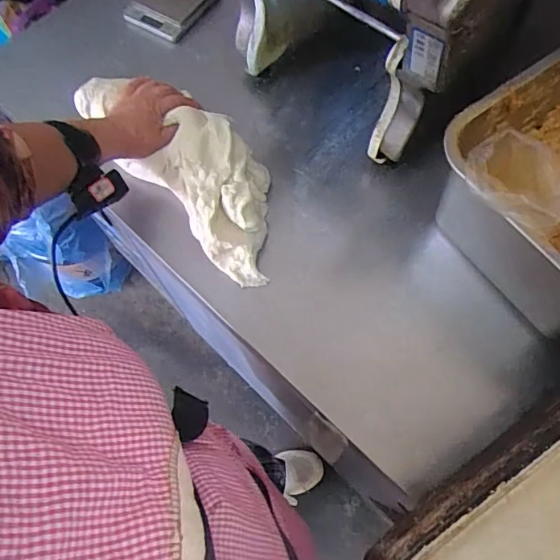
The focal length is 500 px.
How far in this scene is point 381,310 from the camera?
59.9 cm

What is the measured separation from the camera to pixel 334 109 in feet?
2.298

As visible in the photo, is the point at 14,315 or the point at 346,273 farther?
the point at 346,273

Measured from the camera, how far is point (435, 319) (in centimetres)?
58.8

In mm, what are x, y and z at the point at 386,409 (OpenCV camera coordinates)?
(117, 143, 548)

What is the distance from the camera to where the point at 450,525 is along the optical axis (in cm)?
32.9

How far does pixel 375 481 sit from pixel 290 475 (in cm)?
22.8

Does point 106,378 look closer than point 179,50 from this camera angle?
Yes

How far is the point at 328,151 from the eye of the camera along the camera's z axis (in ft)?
2.214

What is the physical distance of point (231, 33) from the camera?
714 mm

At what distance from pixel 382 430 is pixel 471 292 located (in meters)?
0.198

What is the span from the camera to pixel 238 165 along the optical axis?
1.920ft

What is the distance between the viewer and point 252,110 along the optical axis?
71.2 centimetres

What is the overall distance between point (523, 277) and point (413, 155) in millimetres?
225

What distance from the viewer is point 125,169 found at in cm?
64.3

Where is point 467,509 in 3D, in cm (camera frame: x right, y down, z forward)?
(12.5, 15.3, 33.2)

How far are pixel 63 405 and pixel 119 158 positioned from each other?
0.431 meters

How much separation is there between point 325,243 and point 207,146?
7.43 inches

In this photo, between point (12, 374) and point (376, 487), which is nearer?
point (12, 374)

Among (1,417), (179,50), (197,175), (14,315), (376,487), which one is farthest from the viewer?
(376,487)

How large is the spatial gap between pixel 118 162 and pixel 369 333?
1.251 ft

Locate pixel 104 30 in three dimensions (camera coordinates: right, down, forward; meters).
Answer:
(-0.279, -0.395, 0.789)

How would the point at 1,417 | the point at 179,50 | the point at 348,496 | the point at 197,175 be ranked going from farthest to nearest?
1. the point at 348,496
2. the point at 179,50
3. the point at 197,175
4. the point at 1,417
